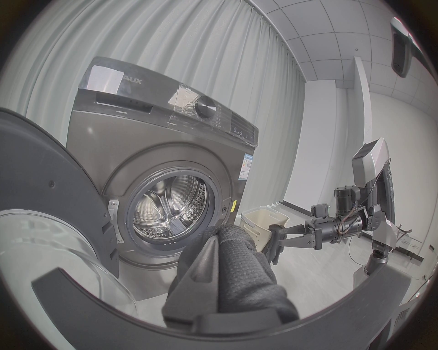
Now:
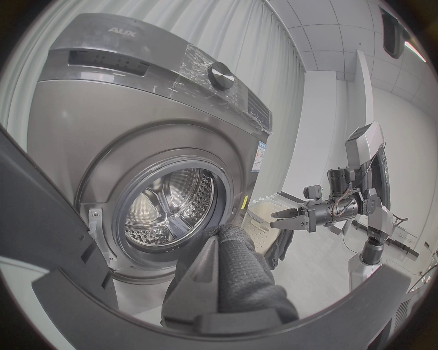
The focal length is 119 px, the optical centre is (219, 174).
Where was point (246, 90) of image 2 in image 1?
[229, 113]
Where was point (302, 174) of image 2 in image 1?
[304, 183]
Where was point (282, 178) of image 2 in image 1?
[284, 188]
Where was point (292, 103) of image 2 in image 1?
[291, 113]
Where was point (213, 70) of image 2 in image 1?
[199, 103]
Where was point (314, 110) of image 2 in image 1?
[315, 120]
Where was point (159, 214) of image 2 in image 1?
[161, 216]
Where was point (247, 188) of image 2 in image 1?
[235, 194]
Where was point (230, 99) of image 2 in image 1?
[213, 123]
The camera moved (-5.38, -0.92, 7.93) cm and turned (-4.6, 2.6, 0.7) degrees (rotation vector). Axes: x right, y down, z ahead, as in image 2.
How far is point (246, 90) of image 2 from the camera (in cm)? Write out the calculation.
Same point in image 1: (229, 113)
Lens distortion: too large to triangulate
Estimated depth ≈ 26.3 cm
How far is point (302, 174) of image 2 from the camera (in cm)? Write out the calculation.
Same point in image 1: (304, 183)
Lens distortion: too large to triangulate
Estimated depth ≈ 214.3 cm
